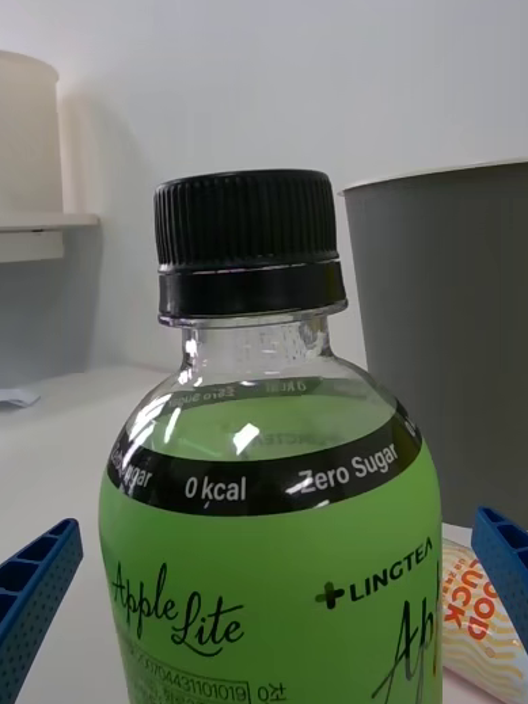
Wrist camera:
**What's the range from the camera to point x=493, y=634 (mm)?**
about 202mm

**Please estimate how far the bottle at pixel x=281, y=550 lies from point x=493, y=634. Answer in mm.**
about 179mm

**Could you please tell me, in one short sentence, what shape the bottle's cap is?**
The cap is a short cylinder with ridged sides.

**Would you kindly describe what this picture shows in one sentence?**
A green Lingtea Apple Lite bottle with a black cap stands on a pale surface between two blue gripper fingers, with a dark grey container and a printed wrapper behind it on the right.

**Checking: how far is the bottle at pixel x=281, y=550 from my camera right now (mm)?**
about 71mm

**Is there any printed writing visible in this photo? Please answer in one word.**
Yes

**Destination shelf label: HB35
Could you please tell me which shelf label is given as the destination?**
Shelf label HB35

